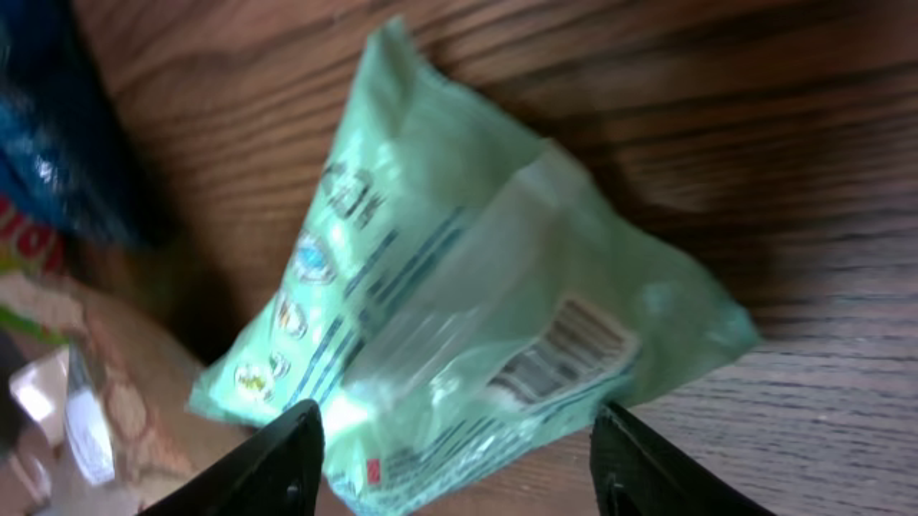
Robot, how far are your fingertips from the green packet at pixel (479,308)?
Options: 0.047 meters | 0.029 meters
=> 0.029 meters
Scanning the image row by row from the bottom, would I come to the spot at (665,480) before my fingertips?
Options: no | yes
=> yes
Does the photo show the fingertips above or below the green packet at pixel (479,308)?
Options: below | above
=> below
